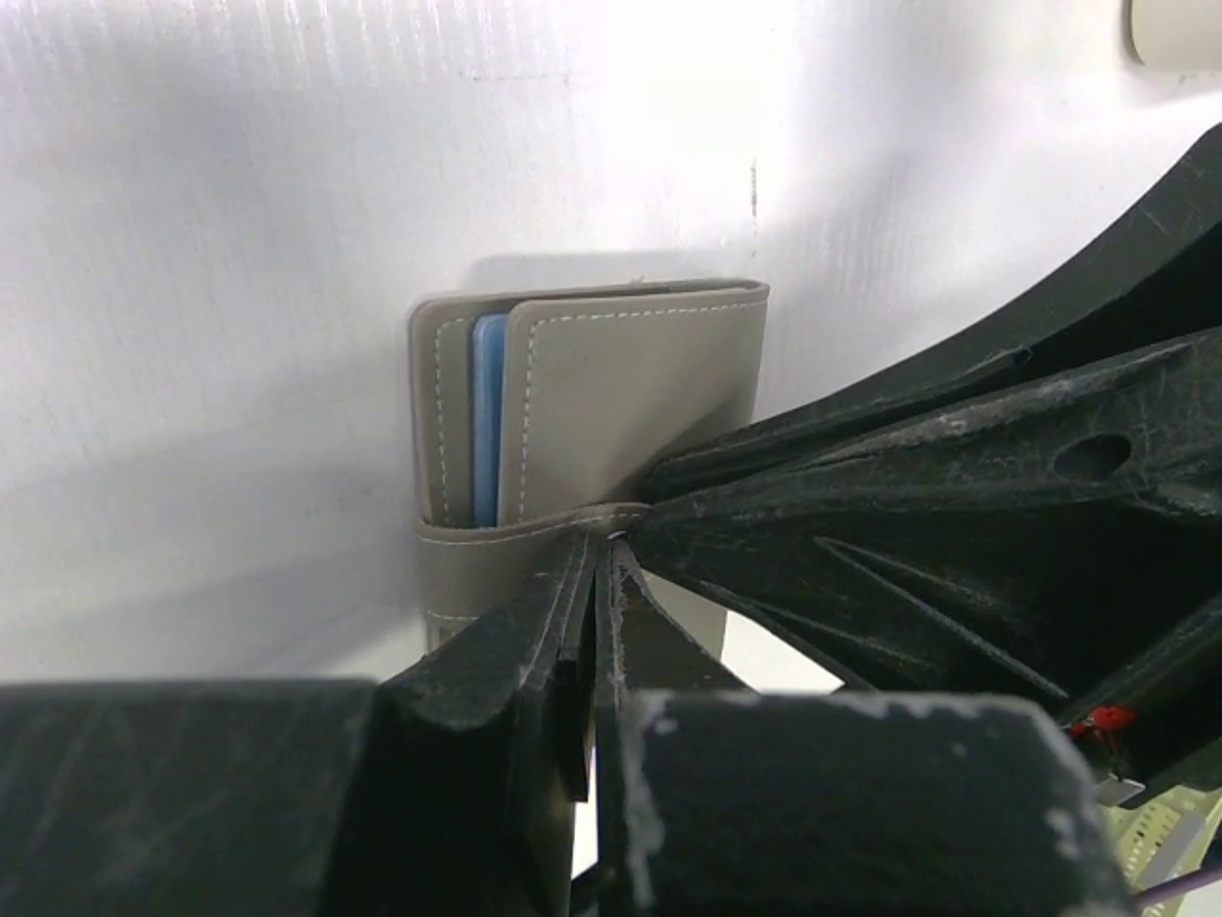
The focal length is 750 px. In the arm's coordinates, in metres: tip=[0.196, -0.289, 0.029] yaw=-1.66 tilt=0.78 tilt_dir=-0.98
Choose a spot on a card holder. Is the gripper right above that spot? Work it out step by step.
Card holder: pixel (631, 373)
Going straight down, the gripper lands at: (574, 530)
Gap right in the picture ≈ 0.014 m
Gap up in the picture ≈ 0.031 m
Picture right, in the arm's axes = (cos(yaw), sin(yaw)) = (cos(-1.66), sin(-1.66)) = (-0.089, -0.996)
Picture up, in the arm's axes = (-sin(yaw), cos(yaw)) = (0.996, -0.089)
Move = gap right · picture right + gap up · picture up = 0.014 · (-0.089, -0.996) + 0.031 · (0.996, -0.089) = (0.030, -0.017) m
New position = tip + move = (0.196, -0.289) + (0.030, -0.017) = (0.226, -0.306) m
Length of the move = √(0.030² + (-0.017)²) = 0.034 m
Lined up (within 0.02 m)? 0.034 ≥ 0.02, so no
